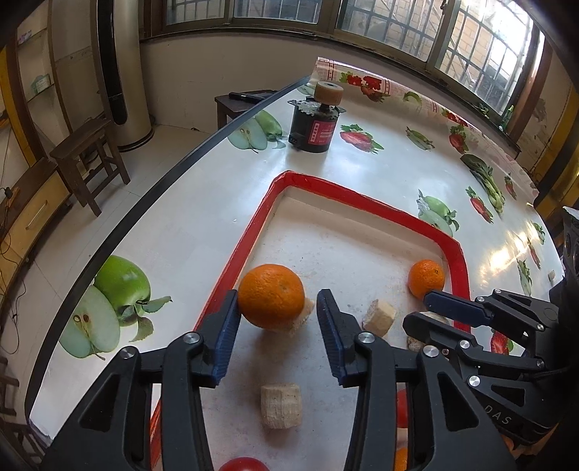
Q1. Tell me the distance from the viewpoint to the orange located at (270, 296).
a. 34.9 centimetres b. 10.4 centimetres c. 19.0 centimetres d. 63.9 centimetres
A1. b

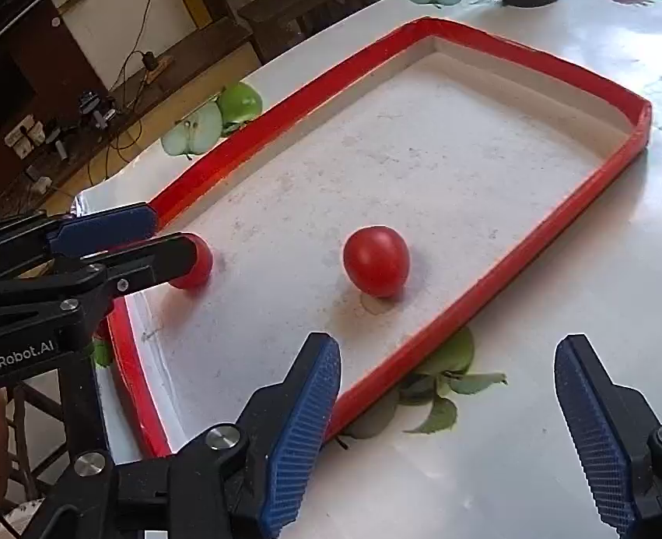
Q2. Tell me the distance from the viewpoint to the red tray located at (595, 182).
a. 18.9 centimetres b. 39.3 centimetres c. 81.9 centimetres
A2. a

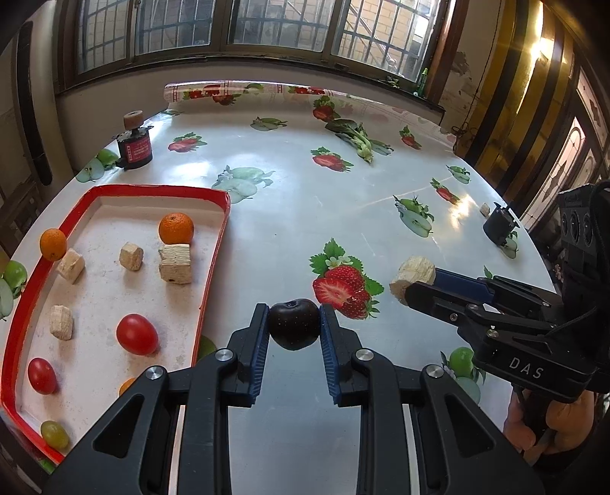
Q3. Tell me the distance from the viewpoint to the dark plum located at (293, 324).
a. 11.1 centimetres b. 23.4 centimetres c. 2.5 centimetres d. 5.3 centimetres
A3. a

